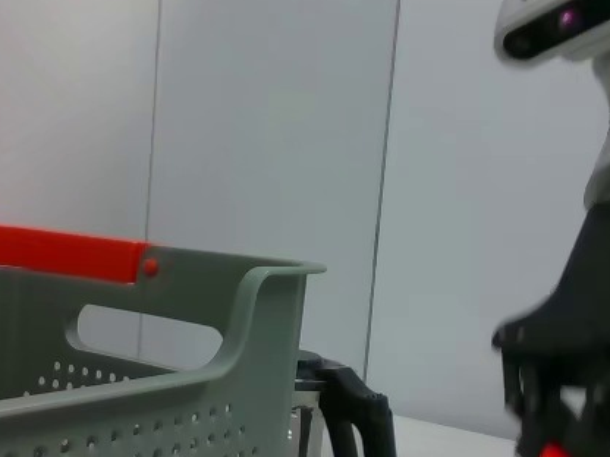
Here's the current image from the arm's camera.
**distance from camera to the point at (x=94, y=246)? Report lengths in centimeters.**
Around 48 centimeters.

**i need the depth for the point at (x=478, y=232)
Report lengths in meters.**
Estimated at 0.93 meters.

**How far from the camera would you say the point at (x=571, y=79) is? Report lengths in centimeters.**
Close to 89 centimeters.

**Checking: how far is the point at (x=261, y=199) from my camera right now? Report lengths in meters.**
That's 0.79 meters.

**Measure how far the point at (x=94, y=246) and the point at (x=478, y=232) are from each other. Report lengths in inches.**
The distance is about 21 inches.

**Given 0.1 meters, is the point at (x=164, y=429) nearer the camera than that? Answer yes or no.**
No.

